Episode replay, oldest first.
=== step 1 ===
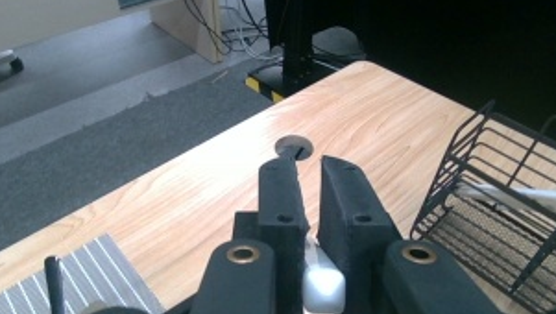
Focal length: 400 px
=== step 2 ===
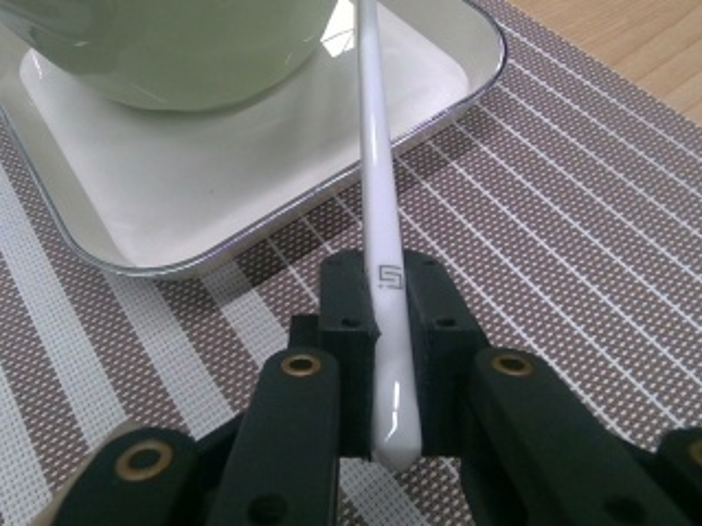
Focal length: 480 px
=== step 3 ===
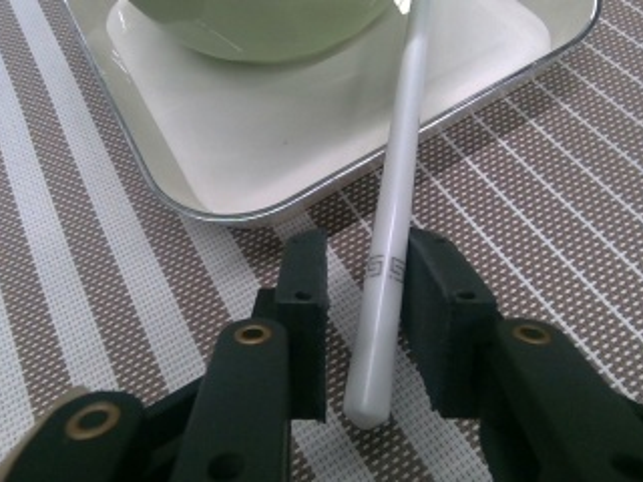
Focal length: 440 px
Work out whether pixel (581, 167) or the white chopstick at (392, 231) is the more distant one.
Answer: pixel (581, 167)
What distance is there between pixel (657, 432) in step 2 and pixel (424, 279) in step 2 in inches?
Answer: 3.0 in
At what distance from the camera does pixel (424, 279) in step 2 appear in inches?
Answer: 3.7 in
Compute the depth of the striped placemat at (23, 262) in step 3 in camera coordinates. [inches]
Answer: 5.3 in
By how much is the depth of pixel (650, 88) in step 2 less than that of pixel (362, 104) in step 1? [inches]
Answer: 16.4 in
